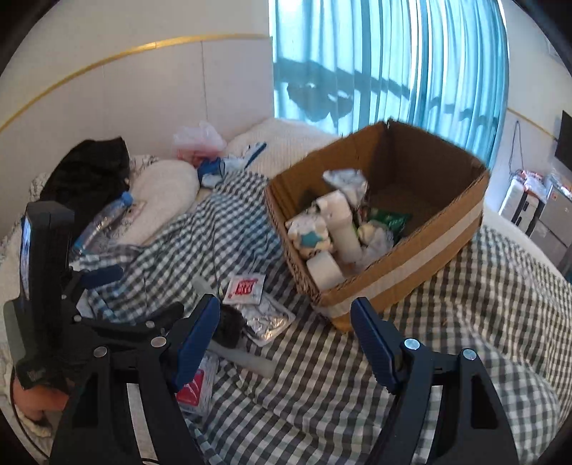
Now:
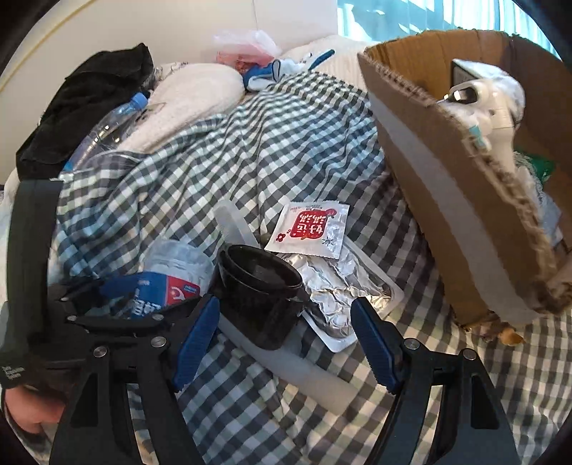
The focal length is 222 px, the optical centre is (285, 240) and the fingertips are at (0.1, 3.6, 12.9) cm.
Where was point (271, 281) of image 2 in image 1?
[226, 315]
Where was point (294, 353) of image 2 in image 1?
[242, 350]
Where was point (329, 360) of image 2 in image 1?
[260, 352]
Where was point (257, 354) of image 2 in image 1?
[224, 353]
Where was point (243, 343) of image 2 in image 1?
[214, 348]
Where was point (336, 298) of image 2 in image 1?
[259, 322]
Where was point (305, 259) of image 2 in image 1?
[243, 305]
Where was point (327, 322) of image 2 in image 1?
[255, 333]
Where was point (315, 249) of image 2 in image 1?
[247, 300]
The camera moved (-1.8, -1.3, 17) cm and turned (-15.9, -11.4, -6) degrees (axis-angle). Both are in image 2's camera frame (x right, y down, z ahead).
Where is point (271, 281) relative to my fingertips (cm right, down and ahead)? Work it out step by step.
Same point in image 1: (226, 315)
Lens distortion: too large to triangulate
Depth ~ 14.0 cm
Right of the camera = (x - centre x) * depth / focal length = (271 - 285) * 14.0 / 222 = -0.9 cm
Down from the camera = (y - centre y) * depth / focal length = (281 - 240) * 14.0 / 222 = 2.6 cm
Offset = (right, down, depth) - fingertips = (-0.9, 2.6, 14.0) - (0.1, 3.6, 12.9) = (-1.0, -1.0, 1.1) cm
Between the fingers? maybe
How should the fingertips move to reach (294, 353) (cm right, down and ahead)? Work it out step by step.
Same point in image 1: (242, 350)
Lens distortion: too large to triangulate
Depth ~ 14.4 cm
Right of the camera ~ 0.7 cm
Down from the camera ~ 8.1 cm
Offset = (right, down, depth) - fingertips = (0.7, 8.1, 14.4) - (0.1, 3.6, 12.9) = (0.6, 4.5, 1.5) cm
Between the fingers? no
